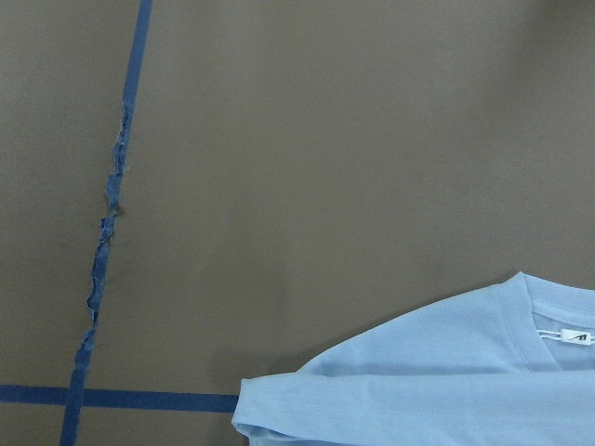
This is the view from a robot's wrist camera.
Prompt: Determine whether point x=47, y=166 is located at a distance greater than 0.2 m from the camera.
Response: Yes.

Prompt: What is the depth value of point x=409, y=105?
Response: ~32.4 cm.

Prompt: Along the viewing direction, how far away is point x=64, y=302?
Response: ~27.6 cm.

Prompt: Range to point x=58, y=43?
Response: ~33.4 cm.

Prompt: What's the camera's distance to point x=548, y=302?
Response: ~27.9 cm.

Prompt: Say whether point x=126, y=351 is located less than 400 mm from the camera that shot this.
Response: Yes.

